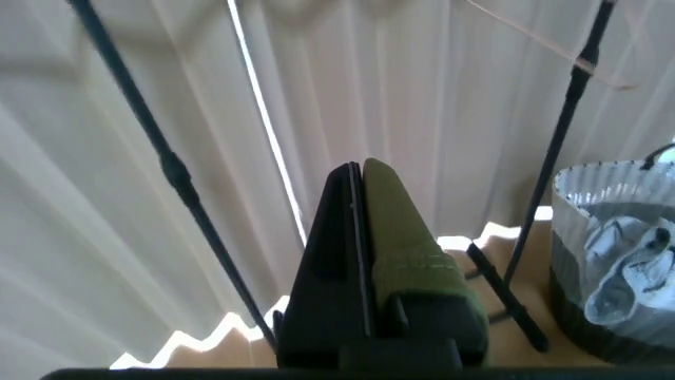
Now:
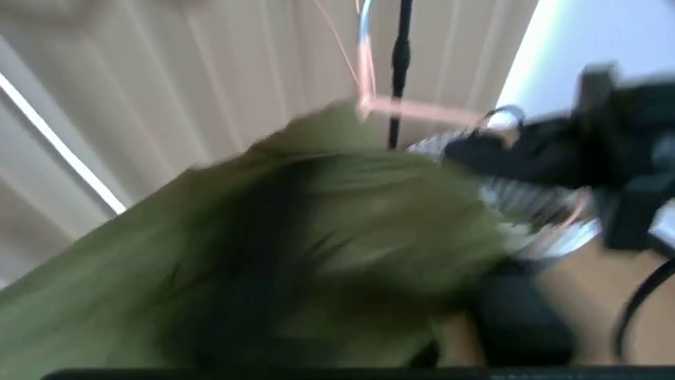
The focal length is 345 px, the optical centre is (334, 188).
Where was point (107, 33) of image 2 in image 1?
[320, 32]
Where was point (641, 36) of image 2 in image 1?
out of view
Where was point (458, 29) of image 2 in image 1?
[635, 51]
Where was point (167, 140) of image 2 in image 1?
[337, 130]
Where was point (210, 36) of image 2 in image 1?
[394, 41]
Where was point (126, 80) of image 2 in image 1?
[321, 73]
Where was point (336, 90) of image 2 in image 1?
[491, 104]
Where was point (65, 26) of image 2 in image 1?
[293, 26]
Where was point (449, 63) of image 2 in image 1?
[617, 89]
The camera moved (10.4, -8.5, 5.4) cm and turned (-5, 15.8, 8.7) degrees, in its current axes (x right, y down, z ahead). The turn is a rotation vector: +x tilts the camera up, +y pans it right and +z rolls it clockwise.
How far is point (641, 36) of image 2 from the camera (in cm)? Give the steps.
In image 1: out of view, so can't triangulate
Depth: about 102.4 cm
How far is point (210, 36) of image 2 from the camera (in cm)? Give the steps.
In image 1: (394, 41)
Lens distortion: small
Corrected for the turn = (394, 41) rotated by (5, -15.8, -8.7) degrees = (273, 4)
Disparity in x = 273 - 210 = 63 px
Pixels from centre = 273 - 334 = -61 px
Depth = (focal length * move right - pixels from centre * move ahead) / disparity = (345 * 10.4 - (-61) * 5.4) / 63 = (3588 - (-329.4)) / 63 = 3917.4 / 63 = 62.2 cm
